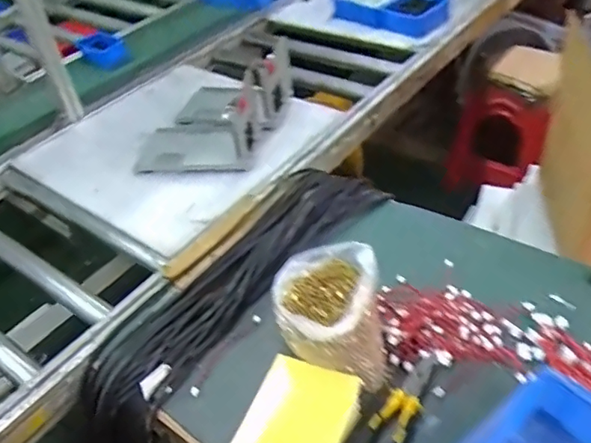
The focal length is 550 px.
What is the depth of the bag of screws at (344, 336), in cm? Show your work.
Endpoints: (367, 244), (367, 390)
Real size ≈ 21.9 cm
Apparent size = 390 - 244 = 146 px
Distance = focal length · real size / apparent size = 550 · 21.9 / 146 = 82.5 cm
